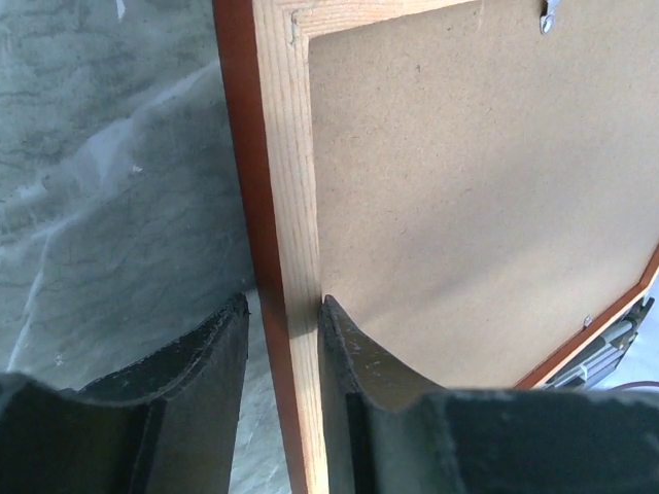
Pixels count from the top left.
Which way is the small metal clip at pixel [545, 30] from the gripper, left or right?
Should be right.

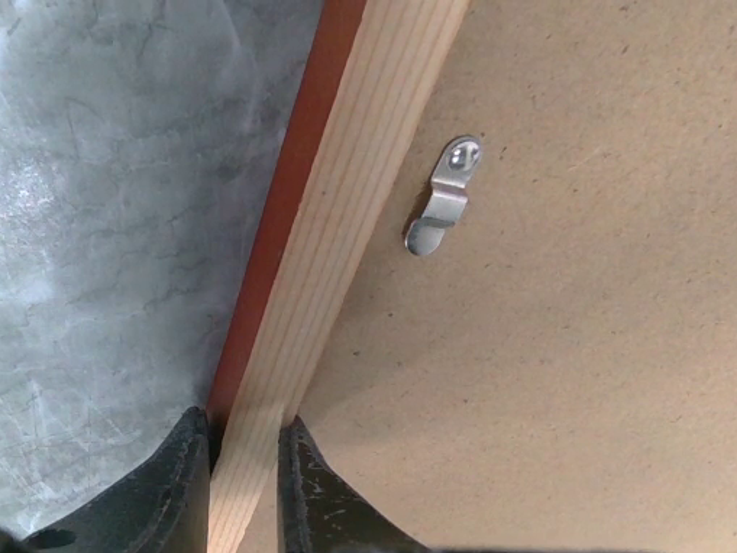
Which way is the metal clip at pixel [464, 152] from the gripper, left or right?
Should be right.

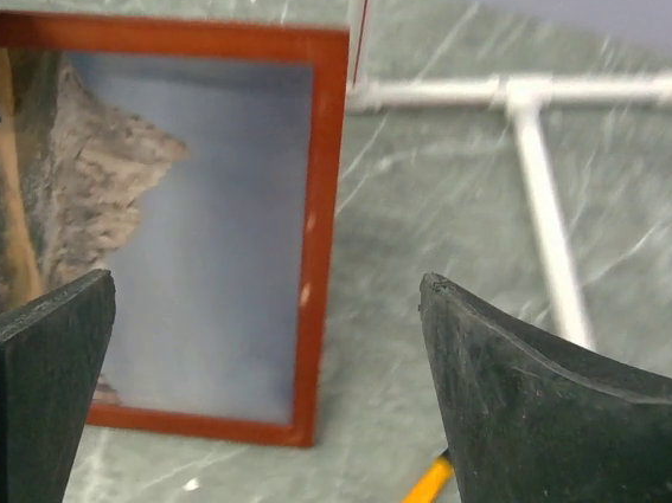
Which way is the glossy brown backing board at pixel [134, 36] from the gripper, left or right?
Should be left.

